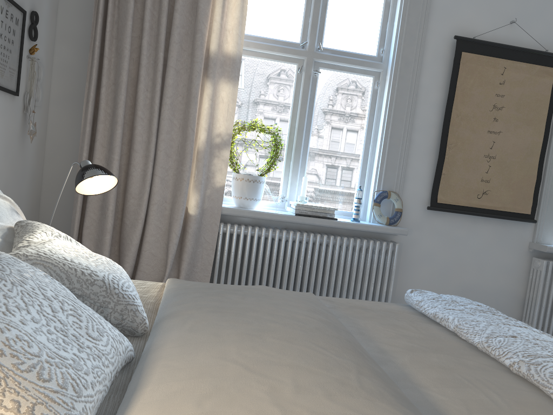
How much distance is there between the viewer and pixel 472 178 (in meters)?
3.20

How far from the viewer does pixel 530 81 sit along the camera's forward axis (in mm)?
3177

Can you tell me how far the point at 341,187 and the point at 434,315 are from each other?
176cm

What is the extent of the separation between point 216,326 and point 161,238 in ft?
5.77

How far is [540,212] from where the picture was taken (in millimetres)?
3293

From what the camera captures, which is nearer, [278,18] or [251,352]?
[251,352]

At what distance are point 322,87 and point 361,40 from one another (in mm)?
406

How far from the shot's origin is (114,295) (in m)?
1.15

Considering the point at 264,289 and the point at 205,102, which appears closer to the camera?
the point at 264,289

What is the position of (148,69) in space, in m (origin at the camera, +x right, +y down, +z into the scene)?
(-0.72, -0.82, 2.69)

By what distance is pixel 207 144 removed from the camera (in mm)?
2738

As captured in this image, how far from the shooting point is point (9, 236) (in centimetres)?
140

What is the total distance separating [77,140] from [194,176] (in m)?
0.78

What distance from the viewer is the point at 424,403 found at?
0.96 m

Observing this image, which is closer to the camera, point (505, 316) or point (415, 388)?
point (415, 388)

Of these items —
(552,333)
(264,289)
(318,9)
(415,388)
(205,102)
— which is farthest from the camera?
(552,333)

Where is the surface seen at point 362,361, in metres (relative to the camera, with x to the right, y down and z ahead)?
(0.18, 0.30, 1.00)

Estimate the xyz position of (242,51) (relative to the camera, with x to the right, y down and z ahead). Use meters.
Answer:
(-0.20, -0.95, 2.76)

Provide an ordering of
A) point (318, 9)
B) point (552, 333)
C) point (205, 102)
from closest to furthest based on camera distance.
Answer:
point (205, 102)
point (318, 9)
point (552, 333)

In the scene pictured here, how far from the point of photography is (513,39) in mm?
3182

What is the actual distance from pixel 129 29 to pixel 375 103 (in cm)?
160

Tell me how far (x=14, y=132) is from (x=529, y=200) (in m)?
3.18

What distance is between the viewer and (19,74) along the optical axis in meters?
2.36
